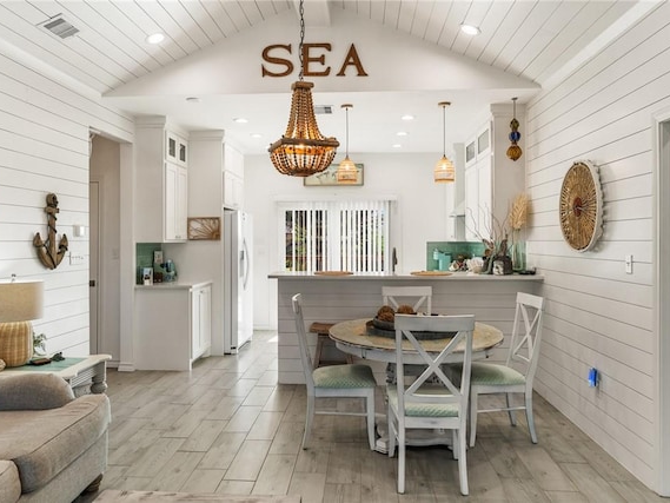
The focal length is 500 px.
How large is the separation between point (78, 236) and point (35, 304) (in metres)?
1.42

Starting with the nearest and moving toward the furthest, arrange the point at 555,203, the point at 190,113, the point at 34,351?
1. the point at 34,351
2. the point at 555,203
3. the point at 190,113

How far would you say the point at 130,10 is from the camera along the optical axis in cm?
366

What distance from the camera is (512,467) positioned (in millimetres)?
3036

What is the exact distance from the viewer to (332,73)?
447cm

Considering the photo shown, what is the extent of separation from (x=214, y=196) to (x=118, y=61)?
209 centimetres

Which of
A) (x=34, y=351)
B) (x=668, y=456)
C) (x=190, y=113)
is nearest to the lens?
(x=668, y=456)

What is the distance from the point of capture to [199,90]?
15.0ft

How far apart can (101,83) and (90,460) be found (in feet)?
10.7

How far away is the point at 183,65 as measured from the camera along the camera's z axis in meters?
4.56

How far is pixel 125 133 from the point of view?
5.14 meters

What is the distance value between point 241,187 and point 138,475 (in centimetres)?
477

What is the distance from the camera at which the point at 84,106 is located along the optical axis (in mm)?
4409

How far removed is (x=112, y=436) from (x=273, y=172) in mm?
5024

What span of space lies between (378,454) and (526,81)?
3.34m

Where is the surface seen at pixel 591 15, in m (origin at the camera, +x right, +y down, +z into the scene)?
(1.60, -1.47, 3.16)

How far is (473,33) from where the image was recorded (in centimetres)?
398

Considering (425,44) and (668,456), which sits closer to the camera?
(668,456)

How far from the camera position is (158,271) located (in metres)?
5.71

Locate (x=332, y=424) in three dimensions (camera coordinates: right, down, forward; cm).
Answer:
(-2, 130, 376)

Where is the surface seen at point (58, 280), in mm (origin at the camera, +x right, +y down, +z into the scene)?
(-2281, 243, 4072)

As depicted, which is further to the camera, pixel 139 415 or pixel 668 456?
pixel 139 415

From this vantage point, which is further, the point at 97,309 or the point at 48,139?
the point at 97,309
